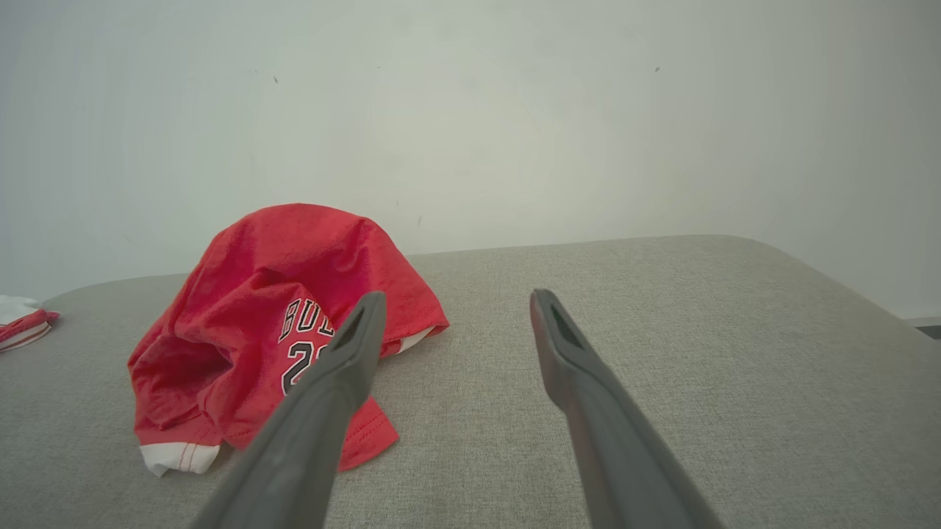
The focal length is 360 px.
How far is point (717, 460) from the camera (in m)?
0.195
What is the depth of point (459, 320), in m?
0.324
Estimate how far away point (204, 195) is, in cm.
63.6
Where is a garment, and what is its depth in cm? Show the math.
Position in the image: (282, 276)
Opposite edges: (137, 396), (393, 244)
Size in pixels = √((393 - 137)² + (396 - 244)²) = 298 px
Actual size ≈ 19.4 cm
Depth = focal length × actual size / size in pixels = 360 × 19.4 / 298 = 23.4 cm
